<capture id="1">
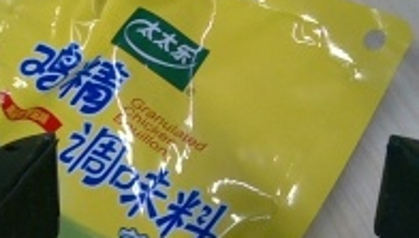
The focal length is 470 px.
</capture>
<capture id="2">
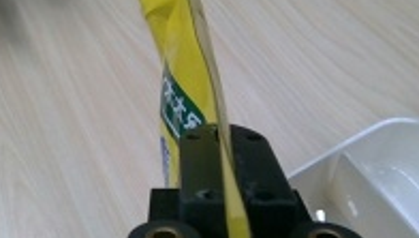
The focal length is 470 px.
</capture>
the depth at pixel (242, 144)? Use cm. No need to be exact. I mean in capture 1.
16 cm
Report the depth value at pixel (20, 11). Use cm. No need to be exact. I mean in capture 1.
18 cm
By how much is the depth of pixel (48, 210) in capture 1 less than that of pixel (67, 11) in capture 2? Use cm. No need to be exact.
41 cm
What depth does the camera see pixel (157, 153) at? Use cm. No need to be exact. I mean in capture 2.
38 cm
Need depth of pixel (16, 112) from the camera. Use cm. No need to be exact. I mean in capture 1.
17 cm
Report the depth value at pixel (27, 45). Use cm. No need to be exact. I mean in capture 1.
18 cm
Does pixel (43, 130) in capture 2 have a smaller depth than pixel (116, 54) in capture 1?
No
